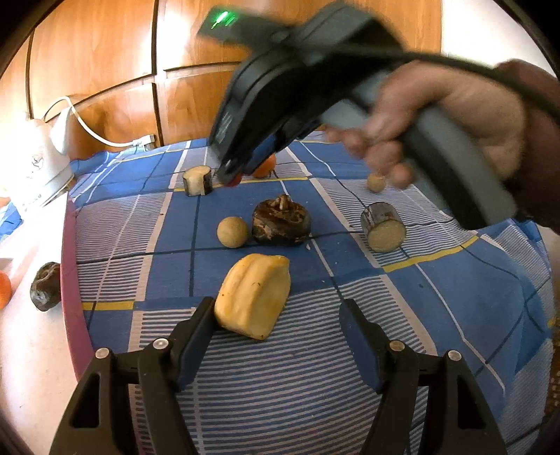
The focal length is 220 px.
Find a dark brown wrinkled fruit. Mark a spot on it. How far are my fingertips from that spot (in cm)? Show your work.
Where the fingertips would meet: pixel (277, 300), depth ≈ 13.1 cm
Dark brown wrinkled fruit: pixel (280, 222), depth ≈ 15.5 cm
Forward = object depth - fingertip depth = 15.5 - 13.1 = 2.4 cm
Right of the fingertips ≈ 0.2 cm
Down from the fingertips ≈ -5.1 cm
Total distance = √(forward² + right² + down²) = √(2.4² + 0.2² + (-5.1)²) = 5.6 cm
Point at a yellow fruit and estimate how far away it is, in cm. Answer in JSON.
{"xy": [253, 293], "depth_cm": 9.9}
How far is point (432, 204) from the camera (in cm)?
23.8
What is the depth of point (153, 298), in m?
0.119
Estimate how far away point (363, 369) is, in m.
0.070
